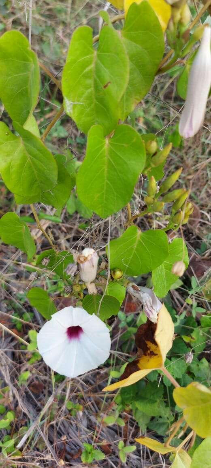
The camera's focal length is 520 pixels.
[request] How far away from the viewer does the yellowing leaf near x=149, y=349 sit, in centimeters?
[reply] Approx. 47.3 cm
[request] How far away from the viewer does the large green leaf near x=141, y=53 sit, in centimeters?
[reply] Approx. 39.7 cm
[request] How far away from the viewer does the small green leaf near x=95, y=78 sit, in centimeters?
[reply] Approx. 39.2 cm
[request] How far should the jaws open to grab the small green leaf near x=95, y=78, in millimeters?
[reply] Approx. 48 mm
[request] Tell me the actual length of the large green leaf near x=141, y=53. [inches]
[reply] Approx. 3.6 in
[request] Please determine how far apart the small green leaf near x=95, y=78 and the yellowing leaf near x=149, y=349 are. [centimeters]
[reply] Approx. 24.1 cm
